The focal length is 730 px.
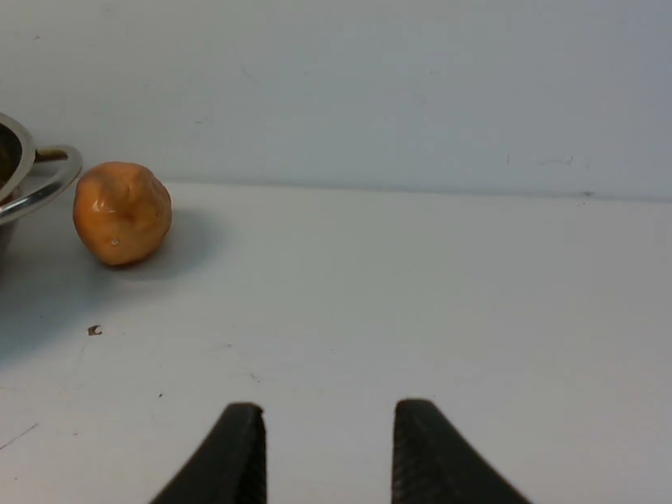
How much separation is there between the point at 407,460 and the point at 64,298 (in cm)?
39.1

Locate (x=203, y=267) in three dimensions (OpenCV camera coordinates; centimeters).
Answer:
(-8.8, 1.0, 48.4)

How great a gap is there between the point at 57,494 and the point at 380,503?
141 millimetres

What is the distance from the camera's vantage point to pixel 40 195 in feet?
1.33

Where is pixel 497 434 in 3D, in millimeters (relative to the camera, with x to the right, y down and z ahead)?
(77, 87, 353)

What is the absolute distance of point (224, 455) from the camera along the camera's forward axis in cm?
9.4

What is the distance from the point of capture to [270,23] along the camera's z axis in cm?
52.8

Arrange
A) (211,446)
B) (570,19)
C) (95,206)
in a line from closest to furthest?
(211,446) < (95,206) < (570,19)

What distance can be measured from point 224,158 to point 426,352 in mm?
264

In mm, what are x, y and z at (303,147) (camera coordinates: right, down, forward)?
(-26, -82, 578)

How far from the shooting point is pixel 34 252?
500 millimetres

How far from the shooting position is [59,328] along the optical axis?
0.42m

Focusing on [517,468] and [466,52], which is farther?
[466,52]

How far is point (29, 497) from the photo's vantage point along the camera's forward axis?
31.5cm

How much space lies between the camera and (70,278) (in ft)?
1.54

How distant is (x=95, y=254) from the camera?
0.46 meters

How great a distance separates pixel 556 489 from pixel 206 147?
1.243ft

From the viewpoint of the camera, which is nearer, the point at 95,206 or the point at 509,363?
the point at 509,363

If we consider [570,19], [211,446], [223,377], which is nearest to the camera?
[211,446]

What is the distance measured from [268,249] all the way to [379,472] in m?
0.21

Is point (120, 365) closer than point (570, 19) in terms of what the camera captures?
Yes

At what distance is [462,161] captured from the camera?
0.57m

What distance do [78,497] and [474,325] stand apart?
0.23 m
